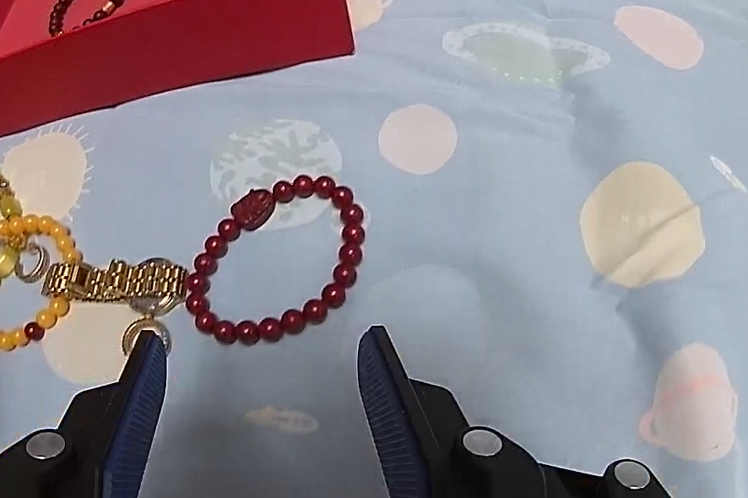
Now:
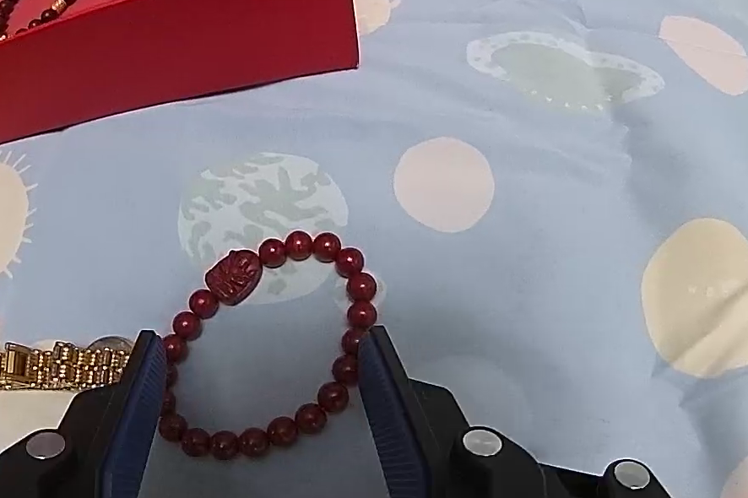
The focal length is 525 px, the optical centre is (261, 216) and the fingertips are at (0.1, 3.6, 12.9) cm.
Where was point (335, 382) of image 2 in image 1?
[335, 283]
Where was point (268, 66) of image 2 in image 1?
[282, 53]
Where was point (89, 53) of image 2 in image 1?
[134, 45]
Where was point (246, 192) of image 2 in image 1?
[263, 148]
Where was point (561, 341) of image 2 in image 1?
[509, 256]
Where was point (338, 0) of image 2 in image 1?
[336, 1]
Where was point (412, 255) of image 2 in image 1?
[391, 191]
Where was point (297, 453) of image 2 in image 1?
[304, 338]
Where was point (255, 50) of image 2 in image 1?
[271, 41]
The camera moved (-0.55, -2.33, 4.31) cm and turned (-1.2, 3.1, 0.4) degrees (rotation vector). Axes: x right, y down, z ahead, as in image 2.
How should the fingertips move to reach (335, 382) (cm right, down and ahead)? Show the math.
In image 1: (335, 283)
Lens distortion: small
Corrected for the turn = (335, 283) rotated by (1.2, -3.1, -0.4) degrees = (306, 271)
Shift in y = 271 - 382 = -111 px
Pixels from centre = 271 - 216 = 55 px
Depth = (focal length × move down - pixels from centre × move ahead) / shift = (525 × (-2.33) - 55 × 4.31) / (-111) = (-1223.25 - 237.05) / (-111) = -1460.3 / (-111) = 13.2 cm
Right of the camera ≈ 2.0 cm
Down from the camera ≈ 4.3 cm
Offset = (right, down, depth) - fingertips = (2.0, 4.3, 13.2) - (0.1, 3.6, 12.9) = (1.9, 0.7, 0.3) cm
Is that point where the fingertips would close? yes
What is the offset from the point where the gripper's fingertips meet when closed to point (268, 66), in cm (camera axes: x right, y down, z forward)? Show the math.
In image 1: (282, 53)
Lens distortion: too large to triangulate
Estimated depth ≈ 17.1 cm
Right of the camera = (x - centre x) × depth / focal length = (268 - 261) × 17.1 / 525 = 0.2 cm
Down from the camera = (y - centre y) × depth / focal length = (66 - 216) × 17.1 / 525 = -4.9 cm
Offset = (right, down, depth) - fingertips = (0.2, -4.9, 17.1) - (0.1, 3.6, 12.9) = (0.1, -8.5, 4.2) cm
Is that point where the fingertips would close? no
